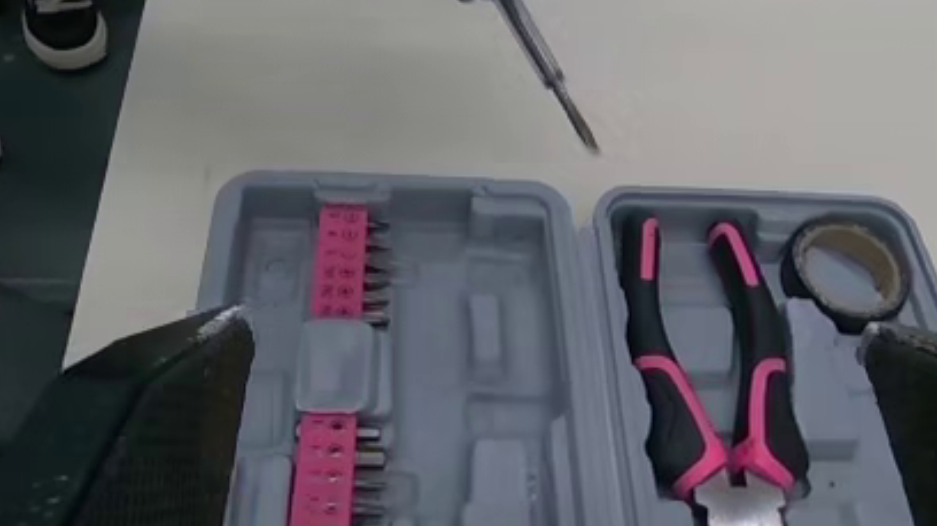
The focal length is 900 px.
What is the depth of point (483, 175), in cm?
33.8
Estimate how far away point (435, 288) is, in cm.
29.8
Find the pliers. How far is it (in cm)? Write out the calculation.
Position in the image: (736, 485)
Opposite edges: (662, 486), (807, 460)
Size in pixels = sqrt((807 - 662)^2 + (486 - 460)^2) = 147 px
True size ≈ 4.4 cm
Distance from the camera = focal length * true size / size in pixels = 900 * 4.4 / 147 = 26.9 cm
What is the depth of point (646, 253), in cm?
30.3
